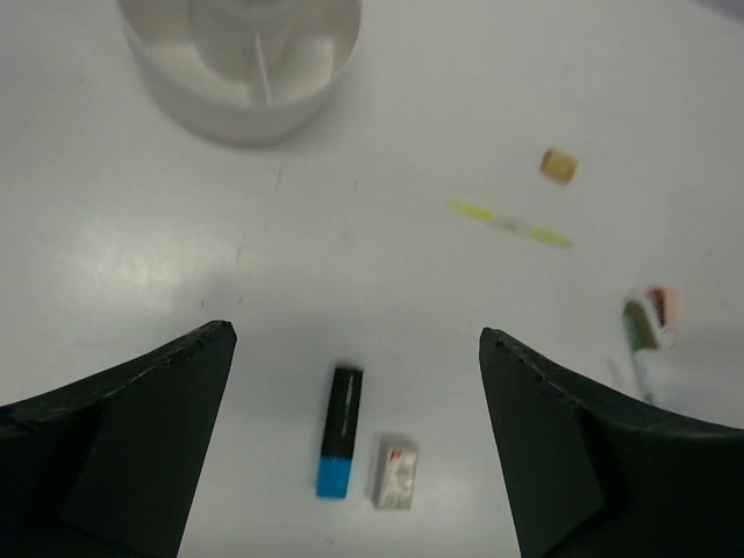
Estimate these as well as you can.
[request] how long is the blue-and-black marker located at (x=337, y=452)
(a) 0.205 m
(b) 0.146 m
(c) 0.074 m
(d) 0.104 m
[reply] d
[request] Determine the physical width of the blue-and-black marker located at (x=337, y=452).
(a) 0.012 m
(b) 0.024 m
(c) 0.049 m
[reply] b
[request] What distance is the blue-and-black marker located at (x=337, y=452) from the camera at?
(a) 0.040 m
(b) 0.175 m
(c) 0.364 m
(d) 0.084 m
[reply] c
